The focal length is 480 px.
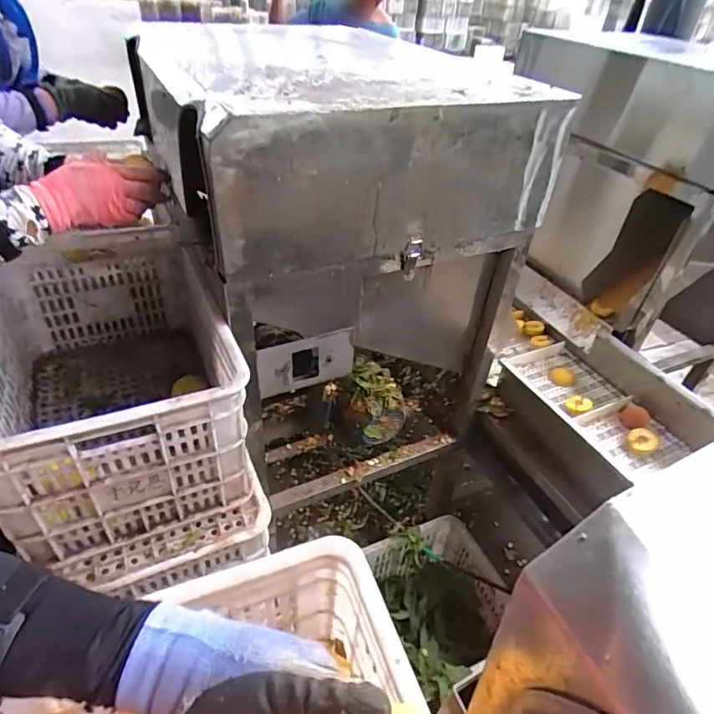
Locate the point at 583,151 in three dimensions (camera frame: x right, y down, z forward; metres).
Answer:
(0.758, -0.685, 1.612)

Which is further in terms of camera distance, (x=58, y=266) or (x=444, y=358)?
(x=444, y=358)

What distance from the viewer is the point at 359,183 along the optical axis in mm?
699

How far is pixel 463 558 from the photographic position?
1357mm

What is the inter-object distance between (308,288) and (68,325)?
1.823 ft

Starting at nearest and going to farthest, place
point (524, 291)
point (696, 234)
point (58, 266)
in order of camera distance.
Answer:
point (58, 266) < point (696, 234) < point (524, 291)

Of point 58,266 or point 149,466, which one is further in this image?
point 58,266

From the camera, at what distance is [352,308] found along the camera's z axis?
0.91 metres

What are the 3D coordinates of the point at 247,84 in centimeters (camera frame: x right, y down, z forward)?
(-15.1, -37.4, 66.4)

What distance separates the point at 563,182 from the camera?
1.79 meters

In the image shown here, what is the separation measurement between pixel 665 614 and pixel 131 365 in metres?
1.06

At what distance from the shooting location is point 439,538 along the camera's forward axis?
4.583ft

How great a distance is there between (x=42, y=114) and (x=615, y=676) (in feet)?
4.04

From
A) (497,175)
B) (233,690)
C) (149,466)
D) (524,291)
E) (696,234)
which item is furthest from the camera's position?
(524,291)

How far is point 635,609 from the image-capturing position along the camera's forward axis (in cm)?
16.0

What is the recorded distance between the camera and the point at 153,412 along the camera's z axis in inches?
24.06

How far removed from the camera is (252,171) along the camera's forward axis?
62.5 cm

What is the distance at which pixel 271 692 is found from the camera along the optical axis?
0.28 m

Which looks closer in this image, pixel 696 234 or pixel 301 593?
pixel 301 593

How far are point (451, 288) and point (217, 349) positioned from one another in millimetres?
472

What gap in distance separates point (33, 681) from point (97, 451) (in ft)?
1.19

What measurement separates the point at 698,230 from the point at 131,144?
1.48 m

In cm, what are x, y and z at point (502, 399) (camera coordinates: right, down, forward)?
(39.9, 11.6, 132.2)
